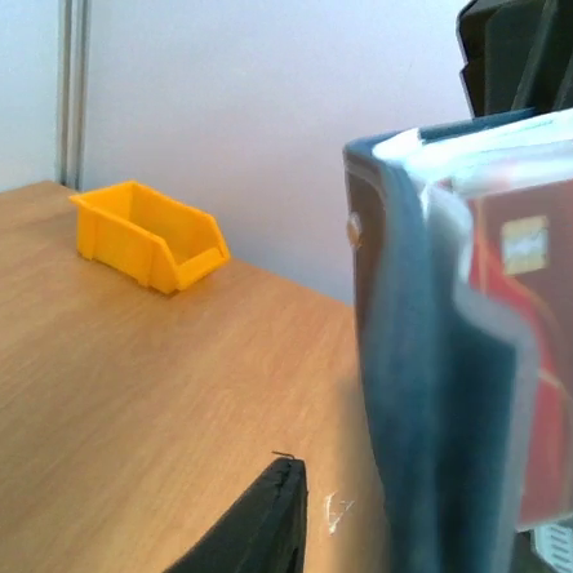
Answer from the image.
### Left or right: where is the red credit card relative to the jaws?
right

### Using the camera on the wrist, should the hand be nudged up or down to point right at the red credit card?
up

